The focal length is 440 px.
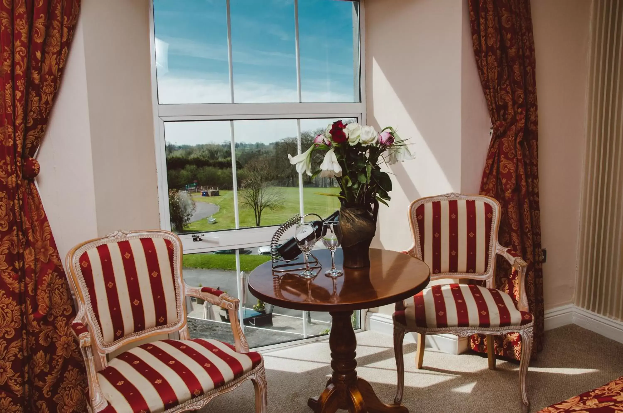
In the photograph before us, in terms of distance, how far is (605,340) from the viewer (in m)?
2.95

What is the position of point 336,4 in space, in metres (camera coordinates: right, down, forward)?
(0.17, -1.38, 3.00)

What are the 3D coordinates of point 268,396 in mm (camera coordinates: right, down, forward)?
(-237, 1049, 2426)

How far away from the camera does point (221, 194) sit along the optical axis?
9.14 feet

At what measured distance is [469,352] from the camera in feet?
9.22

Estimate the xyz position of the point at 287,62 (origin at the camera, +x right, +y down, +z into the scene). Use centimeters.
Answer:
(-16, -95, 288)

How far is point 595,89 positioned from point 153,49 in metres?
2.90

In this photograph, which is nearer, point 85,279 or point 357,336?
point 85,279

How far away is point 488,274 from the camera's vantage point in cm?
252

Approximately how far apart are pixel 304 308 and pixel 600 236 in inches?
97.6

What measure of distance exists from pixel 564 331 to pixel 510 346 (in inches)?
28.6

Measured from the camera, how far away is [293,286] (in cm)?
184

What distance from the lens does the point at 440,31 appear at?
270cm

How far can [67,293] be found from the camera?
201 cm

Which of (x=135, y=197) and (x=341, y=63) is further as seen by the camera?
(x=341, y=63)

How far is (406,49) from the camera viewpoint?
2.89 metres

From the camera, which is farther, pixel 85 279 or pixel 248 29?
pixel 248 29

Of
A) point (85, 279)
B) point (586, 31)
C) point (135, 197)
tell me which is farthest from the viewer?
point (586, 31)

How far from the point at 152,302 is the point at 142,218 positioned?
2.20 feet

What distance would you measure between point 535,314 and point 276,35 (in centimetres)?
245

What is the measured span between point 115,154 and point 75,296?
2.61 ft

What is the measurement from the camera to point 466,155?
8.90ft

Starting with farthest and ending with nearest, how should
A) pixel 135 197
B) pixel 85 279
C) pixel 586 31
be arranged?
pixel 586 31
pixel 135 197
pixel 85 279
